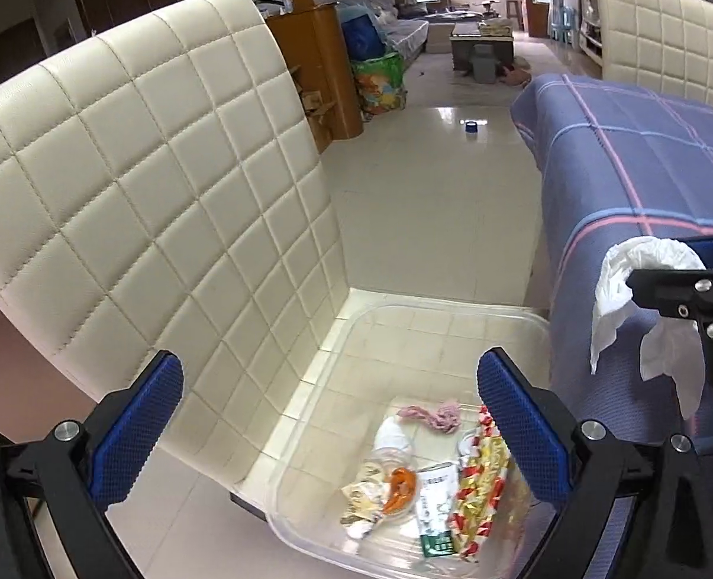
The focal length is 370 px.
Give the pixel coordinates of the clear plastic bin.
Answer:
(449, 326)

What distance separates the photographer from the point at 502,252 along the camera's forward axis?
1282 mm

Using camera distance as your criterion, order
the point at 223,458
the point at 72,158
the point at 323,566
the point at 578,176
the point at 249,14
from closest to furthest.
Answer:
the point at 72,158, the point at 578,176, the point at 249,14, the point at 223,458, the point at 323,566

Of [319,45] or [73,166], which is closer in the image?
[73,166]

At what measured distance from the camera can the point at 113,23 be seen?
195.2cm

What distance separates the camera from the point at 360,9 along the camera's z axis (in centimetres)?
207.1

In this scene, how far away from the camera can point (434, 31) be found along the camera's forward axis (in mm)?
3602

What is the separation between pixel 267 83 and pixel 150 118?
0.494 feet

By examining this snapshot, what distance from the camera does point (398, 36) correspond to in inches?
118.47

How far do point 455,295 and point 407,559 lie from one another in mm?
958

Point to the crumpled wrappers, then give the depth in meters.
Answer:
[473,473], 0.343 meters

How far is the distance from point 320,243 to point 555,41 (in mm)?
5646

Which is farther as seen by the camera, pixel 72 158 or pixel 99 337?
pixel 99 337

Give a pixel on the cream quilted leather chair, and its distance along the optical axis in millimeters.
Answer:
(141,184), 248 millimeters

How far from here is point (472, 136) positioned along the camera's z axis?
1949 mm

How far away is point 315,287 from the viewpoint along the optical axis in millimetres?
511

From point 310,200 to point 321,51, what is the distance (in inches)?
71.56

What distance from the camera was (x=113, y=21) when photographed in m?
1.938

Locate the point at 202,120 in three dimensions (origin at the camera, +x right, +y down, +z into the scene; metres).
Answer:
(-0.142, -0.155, 0.290)

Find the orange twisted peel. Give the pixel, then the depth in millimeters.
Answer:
(399, 489), 348 millimeters

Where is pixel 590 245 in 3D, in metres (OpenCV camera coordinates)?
(0.161, -0.026, 0.212)
